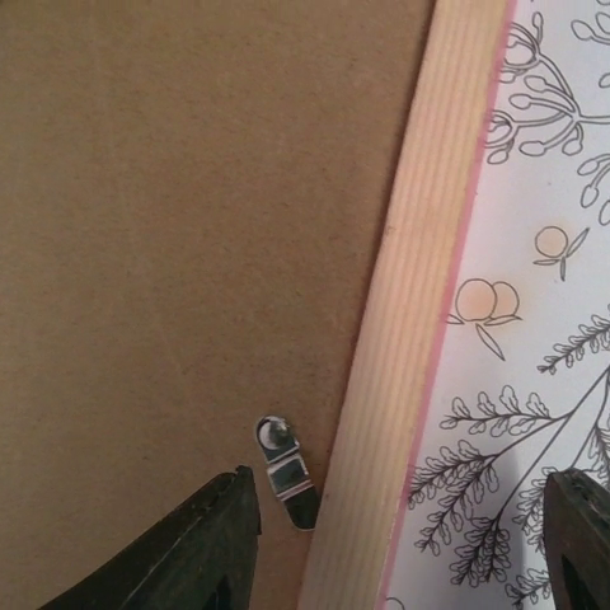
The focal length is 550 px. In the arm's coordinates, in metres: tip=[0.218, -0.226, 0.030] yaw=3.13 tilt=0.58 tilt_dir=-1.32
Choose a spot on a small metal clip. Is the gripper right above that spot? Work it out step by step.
Small metal clip: at (286, 470)
Spot straight below the gripper: (408, 489)
Offset right in the image ≈ -0.025 m
Offset up in the image ≈ 0.004 m
Image right, in the arm's axes = (cos(yaw), sin(yaw)) = (cos(3.13), sin(3.13)) = (-1.000, 0.012)
Image up, in the arm's axes = (-sin(yaw), cos(yaw)) = (-0.012, -1.000)
Move = offset right × image right + offset up × image up = -0.025 × (-1.000, 0.012) + 0.004 × (-0.012, -1.000) = (0.025, -0.004) m
Goal = tip + move = (0.218, -0.226) + (0.025, -0.004) = (0.243, -0.230) m
Length of the move = √(0.025² + (-0.004)²) = 0.025 m
Lined up (within 0.02 m)? 0.025 ≥ 0.02, so no
